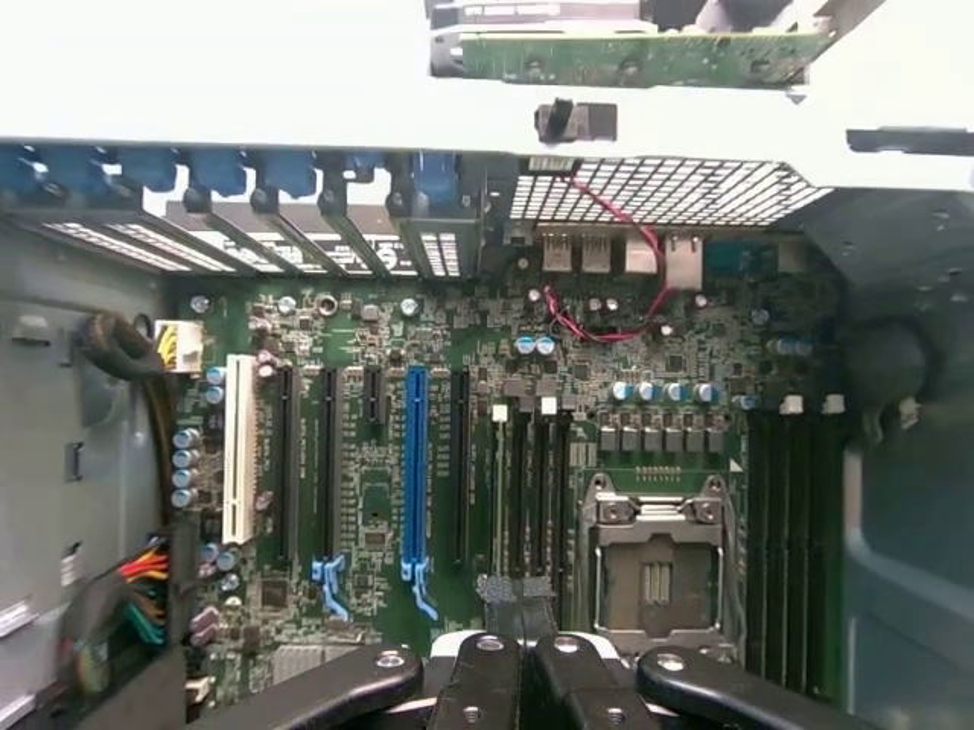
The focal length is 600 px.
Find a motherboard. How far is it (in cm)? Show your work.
Pixel: (411, 455)
Endpoints: (174, 491), (747, 443)
Size in pixels = √((747 - 174)² + (491 - 443)²) = 575 px
Physical size ≈ 27.3 cm
Distance from the camera = focal length × physical size / size in pixels = 600 × 27.3 / 575 = 28.5 cm
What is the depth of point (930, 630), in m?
0.236
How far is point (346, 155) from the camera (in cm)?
17.4
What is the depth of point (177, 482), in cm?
27.6
